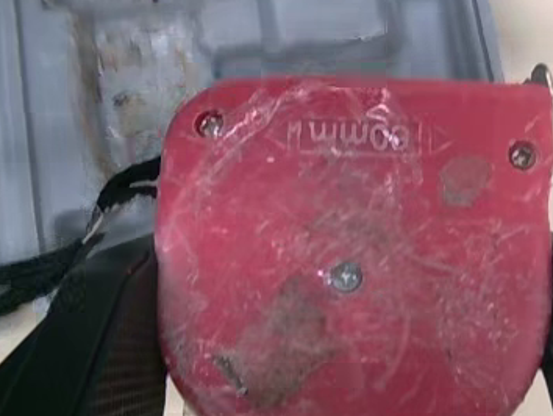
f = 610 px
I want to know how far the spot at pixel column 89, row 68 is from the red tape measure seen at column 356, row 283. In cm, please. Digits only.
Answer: 10.5
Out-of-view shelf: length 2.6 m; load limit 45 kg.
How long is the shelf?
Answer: The shelf is 2.6 m long.
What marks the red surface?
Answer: Scuffs, scratches and dirty patches
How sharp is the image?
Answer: The image is somewhat soft and slightly blurry.
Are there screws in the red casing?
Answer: Yes, there are.
